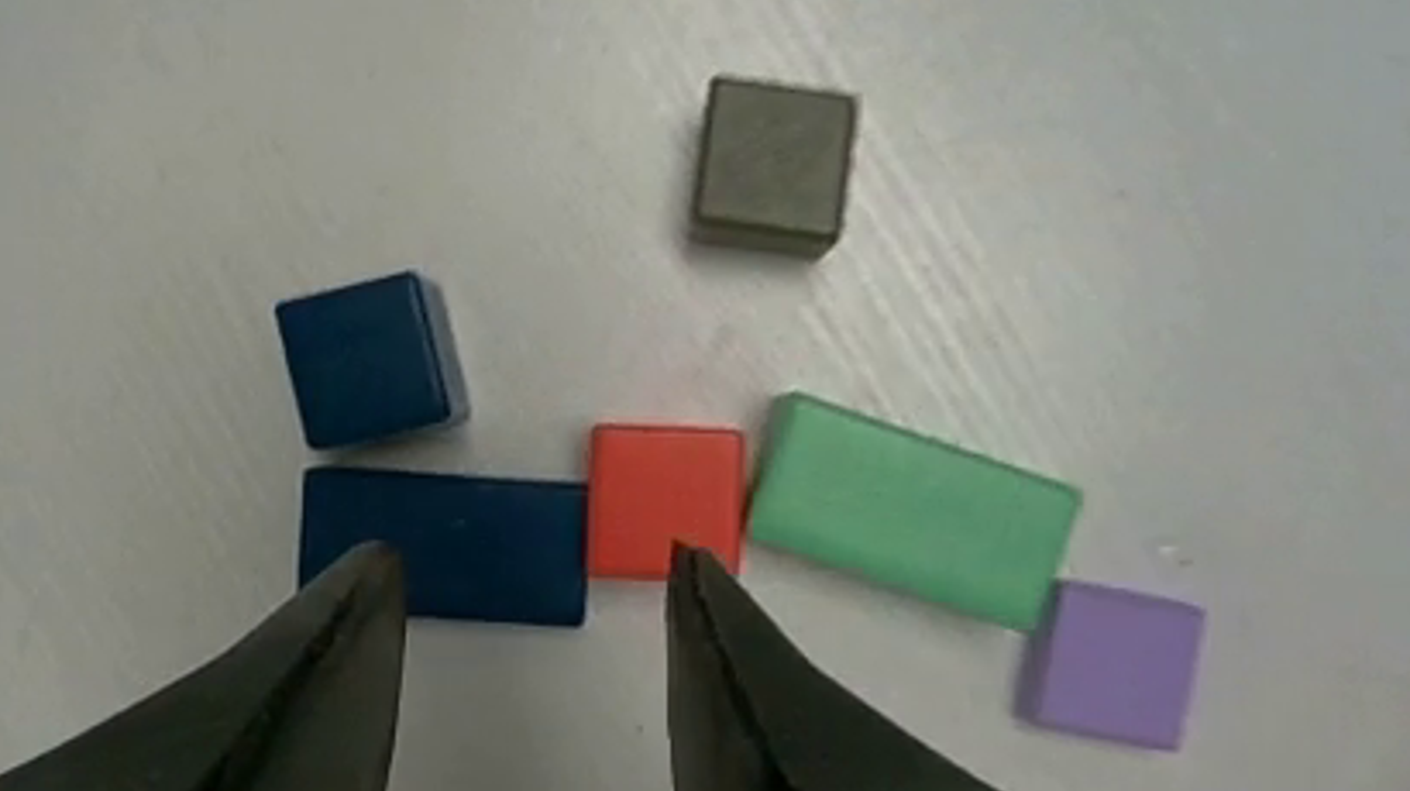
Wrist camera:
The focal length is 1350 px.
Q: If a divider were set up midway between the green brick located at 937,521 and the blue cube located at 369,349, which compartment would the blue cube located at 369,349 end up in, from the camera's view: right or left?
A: Left.
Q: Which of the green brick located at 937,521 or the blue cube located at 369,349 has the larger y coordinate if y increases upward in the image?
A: The blue cube.
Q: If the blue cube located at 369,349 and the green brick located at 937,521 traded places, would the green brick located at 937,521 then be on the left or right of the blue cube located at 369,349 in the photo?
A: Left.
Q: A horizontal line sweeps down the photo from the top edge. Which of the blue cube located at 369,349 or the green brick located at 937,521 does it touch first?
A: The blue cube.
